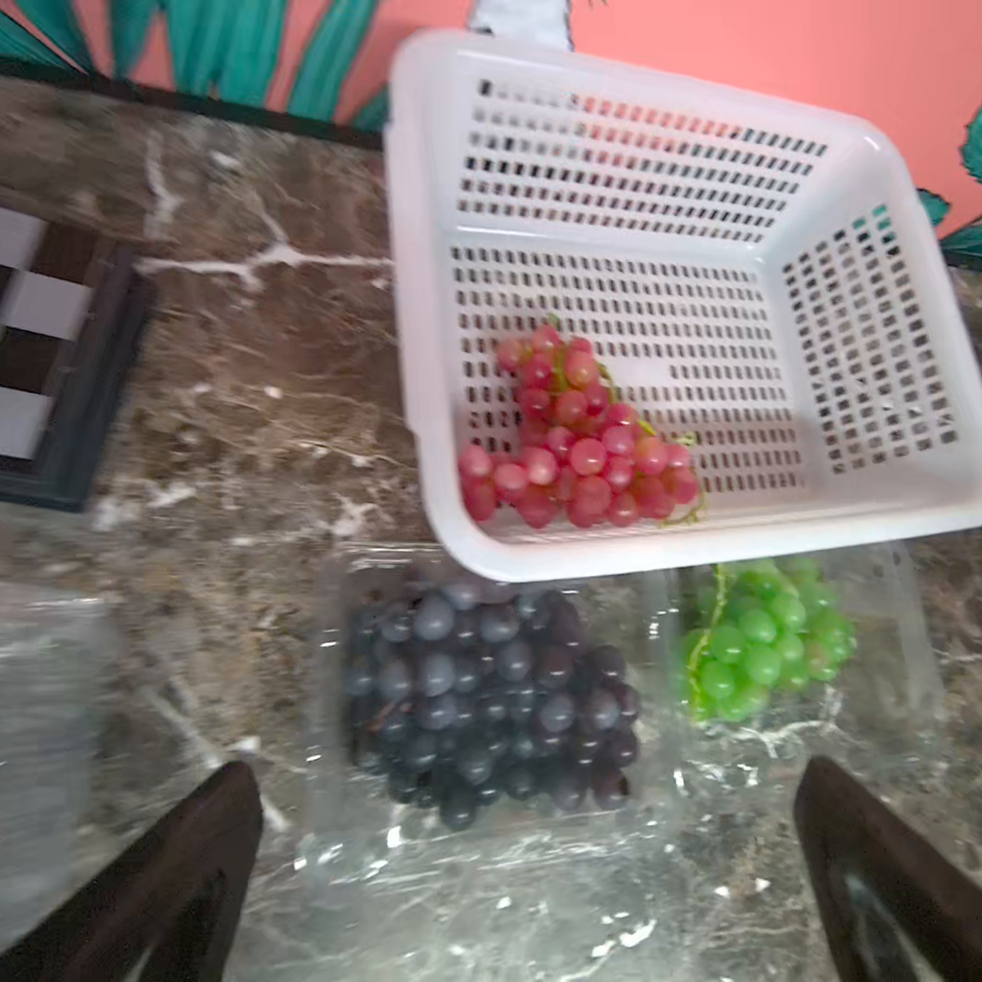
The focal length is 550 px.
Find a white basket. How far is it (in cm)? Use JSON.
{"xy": [708, 219], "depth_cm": 41.6}
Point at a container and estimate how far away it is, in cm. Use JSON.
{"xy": [380, 844], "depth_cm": 27.6}
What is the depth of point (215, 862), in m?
0.08
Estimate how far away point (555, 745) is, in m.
0.26
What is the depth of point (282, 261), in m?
0.34
